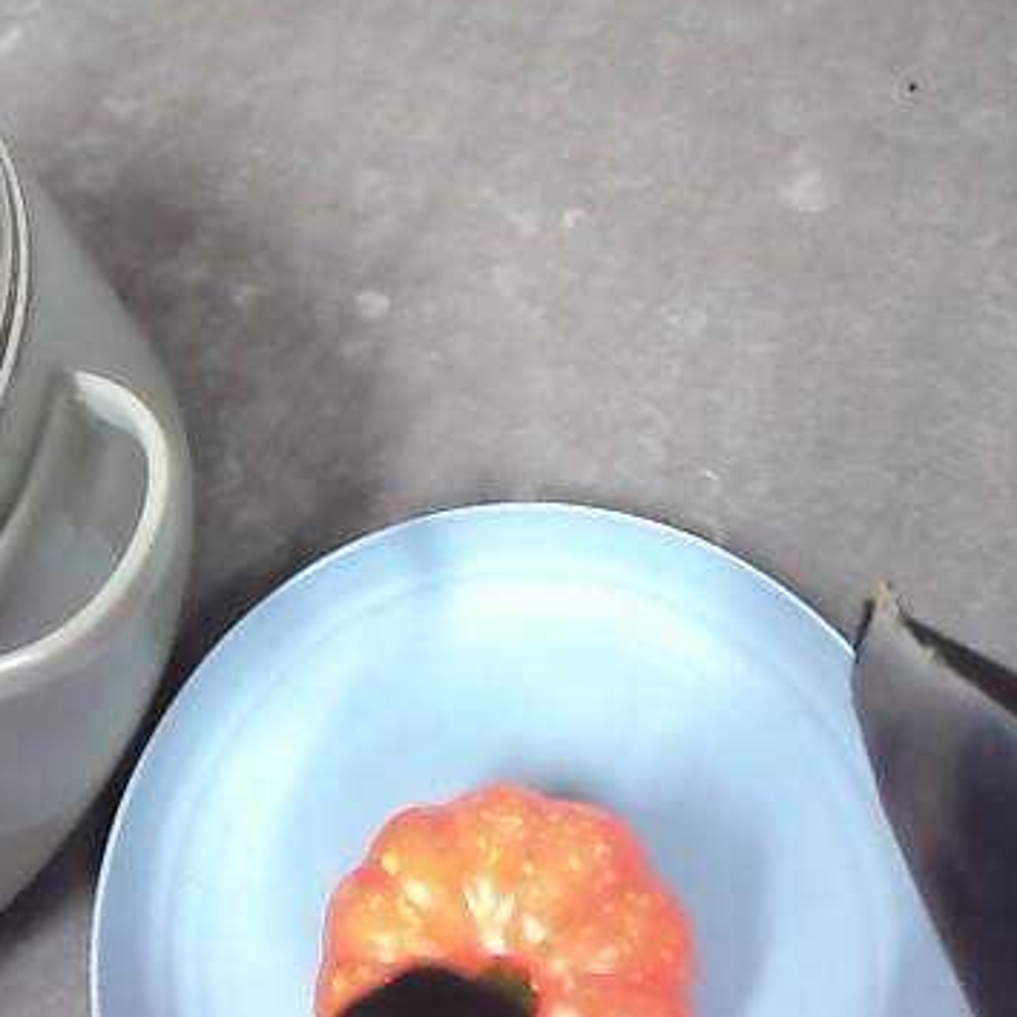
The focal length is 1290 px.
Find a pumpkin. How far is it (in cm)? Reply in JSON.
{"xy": [515, 917], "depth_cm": 26.1}
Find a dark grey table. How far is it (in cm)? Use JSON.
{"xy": [670, 44], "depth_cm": 46.2}
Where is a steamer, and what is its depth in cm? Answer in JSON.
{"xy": [56, 644], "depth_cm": 24.1}
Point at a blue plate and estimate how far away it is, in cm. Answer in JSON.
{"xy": [475, 644], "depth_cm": 35.2}
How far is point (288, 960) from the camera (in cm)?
31.8
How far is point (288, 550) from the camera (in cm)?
38.0
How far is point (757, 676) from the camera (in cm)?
33.0
